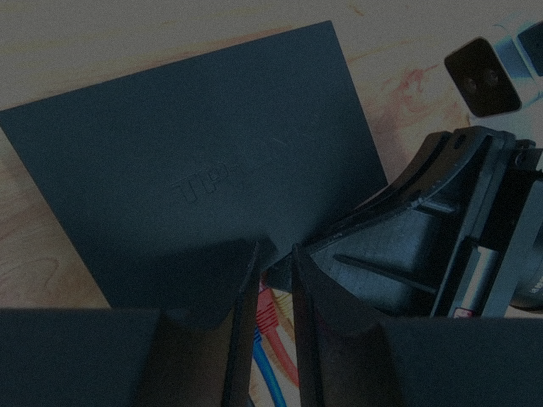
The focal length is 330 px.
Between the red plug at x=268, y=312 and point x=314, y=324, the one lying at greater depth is the red plug at x=268, y=312.
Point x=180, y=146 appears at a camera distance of 13.5 cm.
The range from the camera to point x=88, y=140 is 11.7 cm.
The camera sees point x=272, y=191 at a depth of 15.7 cm.
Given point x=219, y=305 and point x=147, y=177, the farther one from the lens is point x=147, y=177.
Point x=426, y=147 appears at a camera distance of 18.1 cm.
